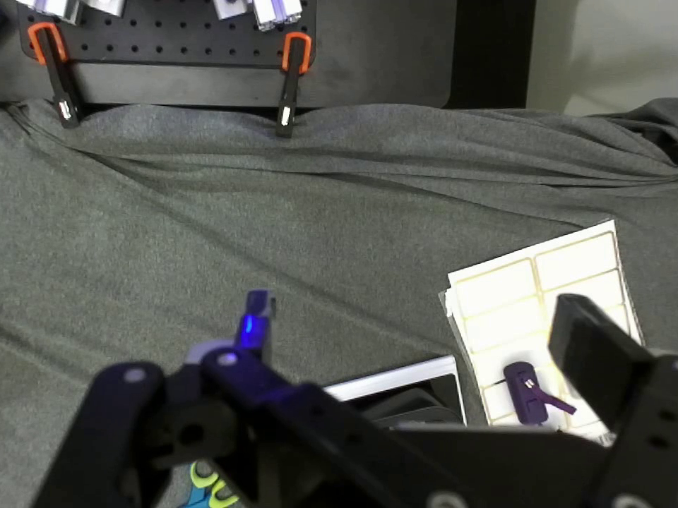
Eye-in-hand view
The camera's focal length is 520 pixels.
measured depth of point (x=282, y=200) (centimeters) = 61.0
point (x=539, y=367) range from camera (centimeters) = 70.9
Euclidean distance point (x=149, y=235) to point (x=282, y=200) (centimeters) = 16.1
line length point (x=58, y=211) to point (x=539, y=367) (centimeters) = 63.7
distance from camera to point (x=299, y=357) (centimeters) = 65.3
